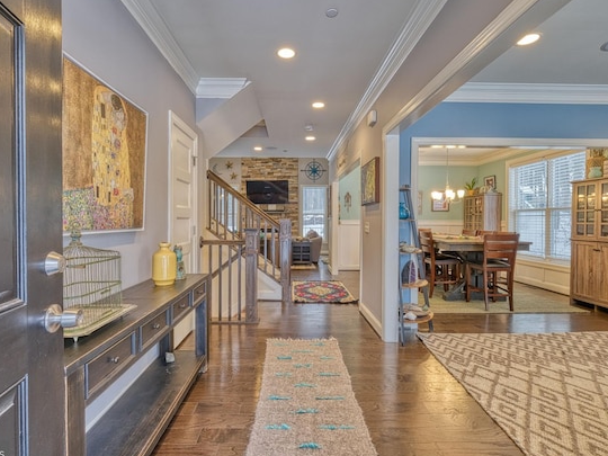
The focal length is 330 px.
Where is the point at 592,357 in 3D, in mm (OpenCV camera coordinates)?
(2469, 1108, 2957)

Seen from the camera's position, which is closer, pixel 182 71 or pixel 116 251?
pixel 116 251

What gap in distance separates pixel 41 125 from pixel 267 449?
1.73 metres

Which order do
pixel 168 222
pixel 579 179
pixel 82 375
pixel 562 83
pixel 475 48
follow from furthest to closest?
pixel 579 179, pixel 562 83, pixel 168 222, pixel 475 48, pixel 82 375

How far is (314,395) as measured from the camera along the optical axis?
2.22m

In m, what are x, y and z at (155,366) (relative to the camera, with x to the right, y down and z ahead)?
(-1.08, 1.01, 2.40)

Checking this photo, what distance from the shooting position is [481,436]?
6.22ft

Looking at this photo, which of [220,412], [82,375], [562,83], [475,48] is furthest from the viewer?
[562,83]

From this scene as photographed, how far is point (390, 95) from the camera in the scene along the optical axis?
10.3 ft

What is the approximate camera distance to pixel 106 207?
1817 millimetres

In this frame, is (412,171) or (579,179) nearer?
(412,171)

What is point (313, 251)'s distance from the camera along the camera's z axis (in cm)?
807

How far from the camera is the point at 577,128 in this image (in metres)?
3.80

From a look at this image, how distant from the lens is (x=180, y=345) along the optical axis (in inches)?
121

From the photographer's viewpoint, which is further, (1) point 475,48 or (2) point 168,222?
(2) point 168,222

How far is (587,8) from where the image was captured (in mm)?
2335

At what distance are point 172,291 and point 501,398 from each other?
7.41ft

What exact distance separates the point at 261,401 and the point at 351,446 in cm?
65

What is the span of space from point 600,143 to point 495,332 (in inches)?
93.6

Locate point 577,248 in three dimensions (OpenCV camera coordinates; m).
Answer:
(3.80, 0.28, 4.79)

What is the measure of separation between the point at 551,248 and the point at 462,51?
5399 mm

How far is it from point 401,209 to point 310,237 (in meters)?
4.85

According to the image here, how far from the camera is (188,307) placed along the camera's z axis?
2192 millimetres
